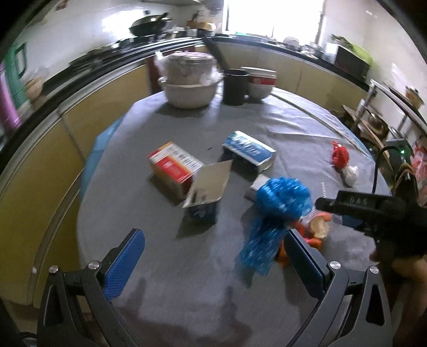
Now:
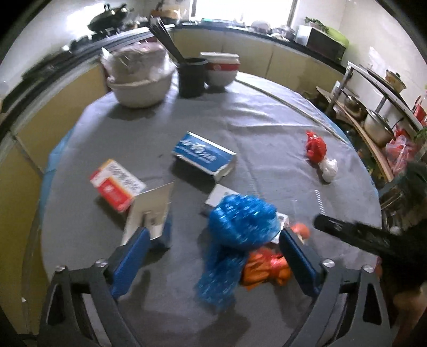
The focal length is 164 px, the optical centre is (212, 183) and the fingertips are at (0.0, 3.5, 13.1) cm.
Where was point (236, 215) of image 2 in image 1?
[280, 189]
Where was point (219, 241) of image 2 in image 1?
[263, 214]
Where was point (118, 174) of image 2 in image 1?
[177, 154]
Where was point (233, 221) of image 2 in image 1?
[278, 193]
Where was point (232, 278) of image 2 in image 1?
[272, 247]
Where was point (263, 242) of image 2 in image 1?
[300, 215]
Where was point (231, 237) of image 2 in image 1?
[276, 205]
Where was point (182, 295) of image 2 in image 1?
[223, 266]
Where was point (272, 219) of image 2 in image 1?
[307, 197]
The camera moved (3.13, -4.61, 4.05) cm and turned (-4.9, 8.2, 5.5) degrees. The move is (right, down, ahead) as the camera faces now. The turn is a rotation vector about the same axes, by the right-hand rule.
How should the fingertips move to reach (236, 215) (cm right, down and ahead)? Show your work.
In image 1: (280, 189)
Lens distortion: small
With the camera's turn undone = (280, 189) rotated by (4.9, -8.2, -5.5) degrees = (254, 170)
Parallax in y = 170 - 215 = -45 px
Pixels from centre = 170 - 183 = -13 px
Depth = (focal length · move down - pixels from centre · move ahead) / parallax = (164 · (-4.61) - (-13) · 4.05) / (-45) = (-756.04 - (-52.65)) / (-45) = -703.39 / (-45) = 15.6 cm
Right of the camera = (x - centre x) · depth / focal length = (236 - 212) · 15.6 / 164 = 2.3 cm
Down from the camera = (y - centre y) · depth / focal length = (215 - 183) · 15.6 / 164 = 3.0 cm
From the fingertips = (right, down, depth) - fingertips = (2.3, 3.0, 15.6) - (0.0, 3.5, 13.1) = (2.3, -0.5, 2.5) cm
Between the fingers? no
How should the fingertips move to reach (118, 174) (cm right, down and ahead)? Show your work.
In image 1: (177, 154)
Lens distortion: large, but it has little effect on this depth
With the camera's turn undone = (177, 154) rotated by (4.9, -8.2, -5.5) degrees = (147, 143)
Parallax in y = 143 - 174 = -31 px
Pixels from centre = 143 - 183 = -40 px
Depth = (focal length · move down - pixels from centre · move ahead) / parallax = (164 · (-4.61) - (-40) · 4.05) / (-31) = (-756.04 - (-162)) / (-31) = -594.04 / (-31) = 19.2 cm
Right of the camera ≈ -12.5 cm
Down from the camera ≈ -1.2 cm
From the fingertips = (right, down, depth) - fingertips = (-12.5, -1.2, 19.2) - (0.0, 3.5, 13.1) = (-12.5, -4.7, 6.1) cm
Between the fingers? no
